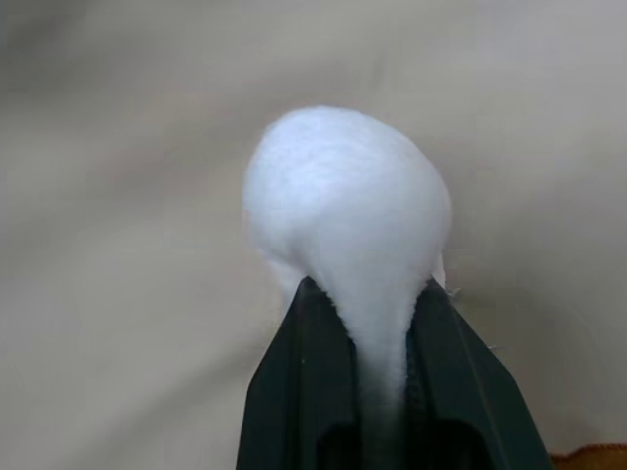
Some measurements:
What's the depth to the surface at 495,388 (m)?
0.062 m.
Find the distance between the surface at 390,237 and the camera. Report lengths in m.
Approximately 0.073 m.
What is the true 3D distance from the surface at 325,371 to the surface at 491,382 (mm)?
It's about 22 mm.
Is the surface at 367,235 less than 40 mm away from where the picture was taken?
No.
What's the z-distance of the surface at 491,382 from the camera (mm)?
The camera is 62 mm from the surface at 491,382.
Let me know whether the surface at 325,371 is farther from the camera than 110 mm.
No.
